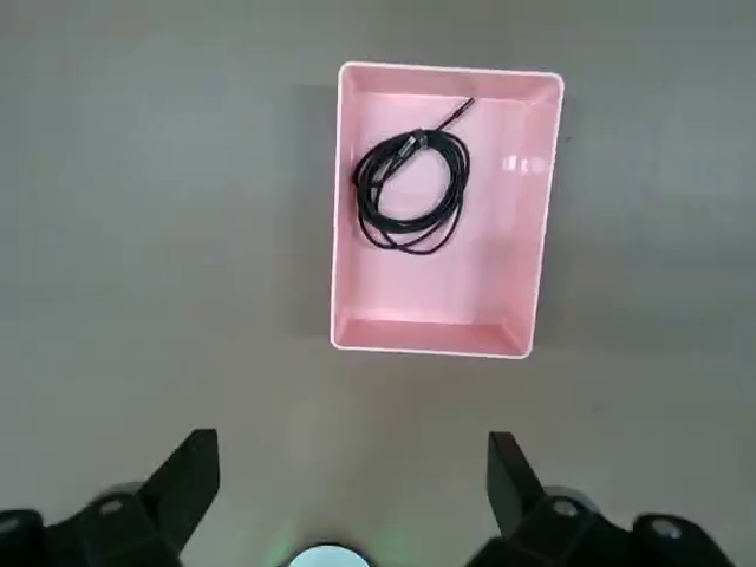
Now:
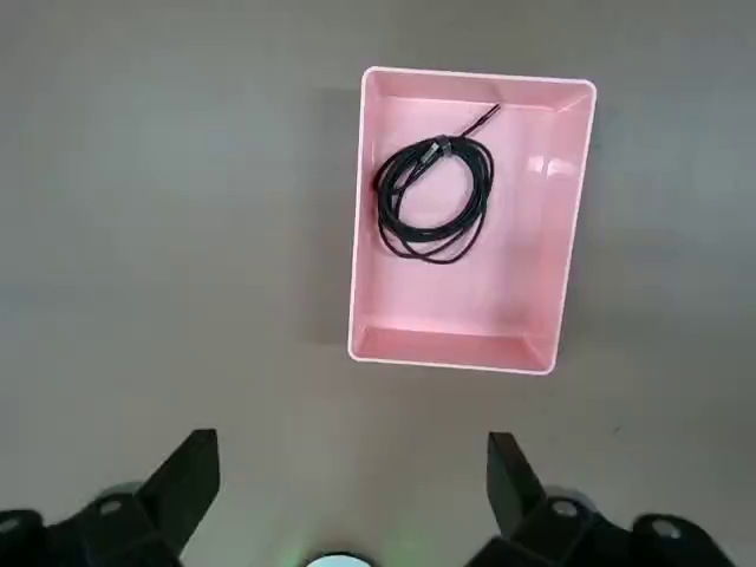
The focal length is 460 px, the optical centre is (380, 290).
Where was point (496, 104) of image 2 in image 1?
[470, 98]
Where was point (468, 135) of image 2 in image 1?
[444, 128]
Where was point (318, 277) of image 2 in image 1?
[300, 269]
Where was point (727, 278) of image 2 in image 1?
[692, 264]
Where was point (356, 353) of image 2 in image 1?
[339, 342]
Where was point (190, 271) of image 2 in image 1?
[173, 266]
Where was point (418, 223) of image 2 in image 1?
[397, 215]
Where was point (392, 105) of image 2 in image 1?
[369, 100]
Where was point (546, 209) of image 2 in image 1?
[520, 200]
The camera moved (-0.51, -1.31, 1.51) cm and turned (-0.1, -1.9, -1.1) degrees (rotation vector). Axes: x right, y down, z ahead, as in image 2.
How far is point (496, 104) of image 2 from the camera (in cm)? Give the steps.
In image 1: (470, 98)
Lens distortion: small
Corrected for the turn = (470, 98) rotated by (0.1, 1.9, 1.1) degrees = (490, 98)
Parallax in x = 490 - 496 = -6 px, too small to triangulate
Depth by eye ~ 56.1 cm
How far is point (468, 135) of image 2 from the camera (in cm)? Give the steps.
In image 1: (444, 128)
Lens distortion: small
Corrected for the turn = (444, 128) rotated by (0.1, 1.9, 1.1) degrees = (463, 128)
Parallax in y = 128 - 135 = -7 px, too small to triangulate
Depth by eye ~ 57.2 cm
